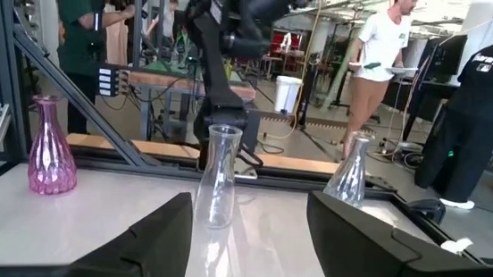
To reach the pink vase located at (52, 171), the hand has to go left.
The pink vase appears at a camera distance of 17.4 in.
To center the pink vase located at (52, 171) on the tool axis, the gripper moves 10.4 in to the left and 4.6 in down.
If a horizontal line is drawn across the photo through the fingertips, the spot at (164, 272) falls below it.
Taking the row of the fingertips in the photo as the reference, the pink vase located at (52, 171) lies above it.
